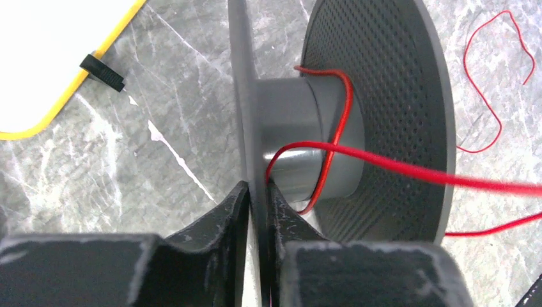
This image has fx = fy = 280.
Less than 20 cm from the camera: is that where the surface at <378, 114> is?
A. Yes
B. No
A. Yes
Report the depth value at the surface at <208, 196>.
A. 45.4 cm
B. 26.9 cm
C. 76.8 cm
B. 26.9 cm
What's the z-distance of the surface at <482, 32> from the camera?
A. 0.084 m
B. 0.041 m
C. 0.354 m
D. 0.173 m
C. 0.354 m
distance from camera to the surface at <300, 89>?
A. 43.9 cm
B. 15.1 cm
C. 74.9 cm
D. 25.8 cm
B. 15.1 cm
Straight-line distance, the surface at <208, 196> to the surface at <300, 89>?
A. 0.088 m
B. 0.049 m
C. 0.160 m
C. 0.160 m
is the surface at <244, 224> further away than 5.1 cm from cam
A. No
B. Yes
B. Yes
